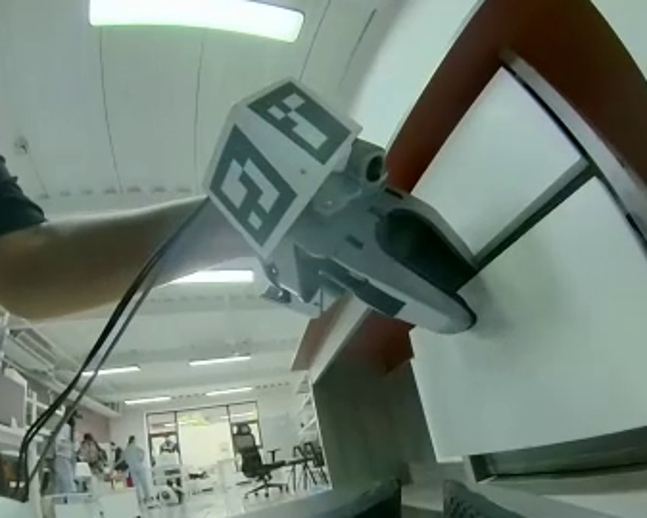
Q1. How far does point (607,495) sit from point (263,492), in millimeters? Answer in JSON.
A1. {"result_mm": 4794}

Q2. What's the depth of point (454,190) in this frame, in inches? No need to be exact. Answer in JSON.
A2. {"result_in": 10}

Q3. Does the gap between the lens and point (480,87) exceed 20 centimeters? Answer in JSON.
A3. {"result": true}

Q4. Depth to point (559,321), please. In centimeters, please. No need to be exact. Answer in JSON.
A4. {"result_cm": 12}

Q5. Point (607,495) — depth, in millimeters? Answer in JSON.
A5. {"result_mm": 76}

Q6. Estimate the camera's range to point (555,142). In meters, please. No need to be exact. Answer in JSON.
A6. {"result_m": 0.15}

